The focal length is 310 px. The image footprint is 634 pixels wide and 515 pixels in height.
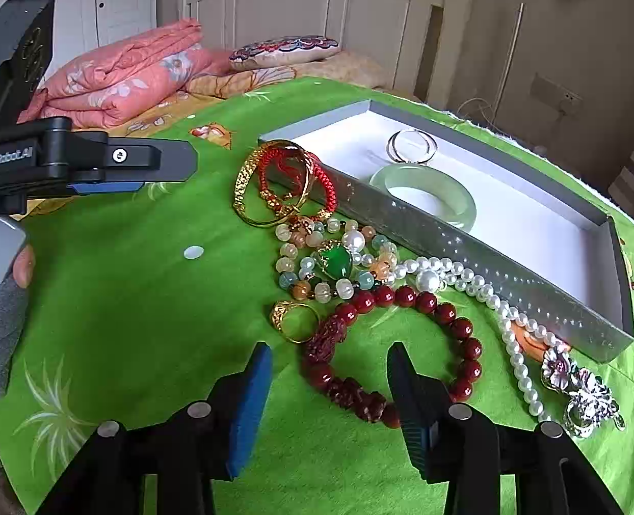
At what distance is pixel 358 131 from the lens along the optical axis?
308 millimetres

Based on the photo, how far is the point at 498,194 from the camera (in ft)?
0.821

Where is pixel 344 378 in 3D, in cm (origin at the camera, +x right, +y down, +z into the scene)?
(1.2, 5.3, 13.1)

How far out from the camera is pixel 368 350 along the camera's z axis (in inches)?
5.57

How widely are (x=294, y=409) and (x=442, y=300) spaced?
99mm

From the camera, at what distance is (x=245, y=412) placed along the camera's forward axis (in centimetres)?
7.9

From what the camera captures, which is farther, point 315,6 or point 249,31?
point 249,31

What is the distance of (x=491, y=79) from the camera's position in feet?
2.620

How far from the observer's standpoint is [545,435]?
55 millimetres

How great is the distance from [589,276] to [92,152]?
0.319 m

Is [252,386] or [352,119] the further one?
[352,119]

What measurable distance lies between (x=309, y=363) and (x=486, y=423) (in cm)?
8.2

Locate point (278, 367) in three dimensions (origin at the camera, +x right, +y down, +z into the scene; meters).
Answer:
(-0.017, 0.049, 0.133)

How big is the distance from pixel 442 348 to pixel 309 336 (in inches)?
2.60

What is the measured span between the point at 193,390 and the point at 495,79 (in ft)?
3.703

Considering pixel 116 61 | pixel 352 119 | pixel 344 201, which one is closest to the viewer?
pixel 344 201

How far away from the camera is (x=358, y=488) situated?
9.7 centimetres

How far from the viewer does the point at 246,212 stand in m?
0.208

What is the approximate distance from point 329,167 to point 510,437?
0.567 ft

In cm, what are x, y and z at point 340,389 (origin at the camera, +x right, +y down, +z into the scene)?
(1.0, 5.4, 12.1)

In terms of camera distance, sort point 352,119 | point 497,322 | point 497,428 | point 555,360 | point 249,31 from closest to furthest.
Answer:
point 497,428
point 555,360
point 497,322
point 352,119
point 249,31

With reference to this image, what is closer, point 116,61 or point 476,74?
point 116,61

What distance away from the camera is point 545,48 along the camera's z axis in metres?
0.615
